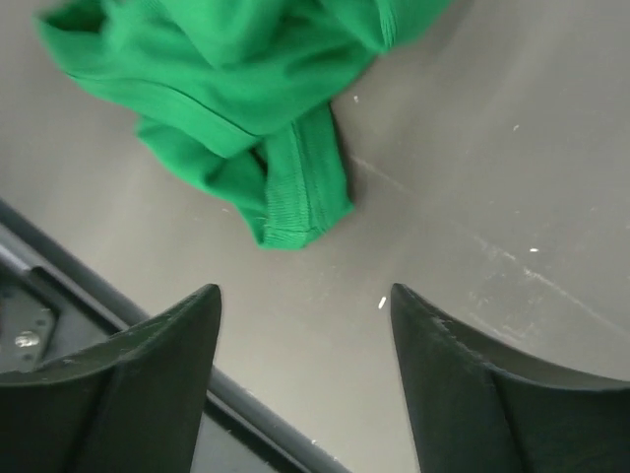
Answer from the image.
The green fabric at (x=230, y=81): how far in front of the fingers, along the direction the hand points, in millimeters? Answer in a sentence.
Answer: Moving straight along its axis, the tool tip reaches the level of the green fabric at (x=230, y=81) after 107 millimeters.
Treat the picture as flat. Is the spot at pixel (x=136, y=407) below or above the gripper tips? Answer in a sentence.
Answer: The spot at pixel (x=136, y=407) appears below the gripper tips in the picture.
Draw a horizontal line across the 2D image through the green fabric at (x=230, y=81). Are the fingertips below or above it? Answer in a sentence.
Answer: In the 2D image, the fingertips are below the green fabric at (x=230, y=81).
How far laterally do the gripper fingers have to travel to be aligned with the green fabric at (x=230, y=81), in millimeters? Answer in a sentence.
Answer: Taken left-right from the claw, the green fabric at (x=230, y=81) is located 39 millimeters to the left.
